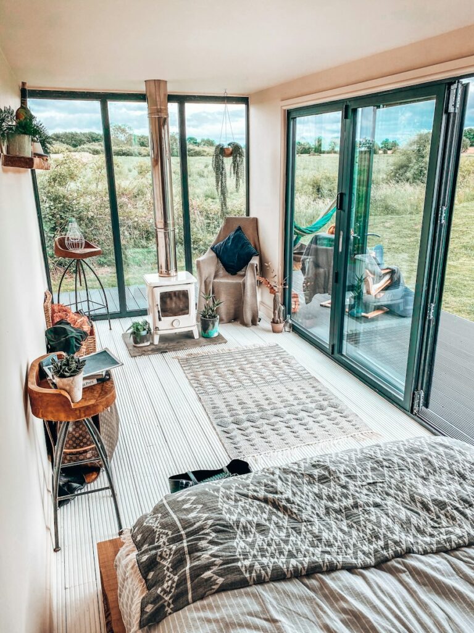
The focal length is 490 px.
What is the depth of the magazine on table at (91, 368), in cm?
227.9
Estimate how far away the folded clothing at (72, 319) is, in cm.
374.0
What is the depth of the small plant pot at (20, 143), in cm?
238.9
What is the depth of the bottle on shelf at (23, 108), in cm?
252.0
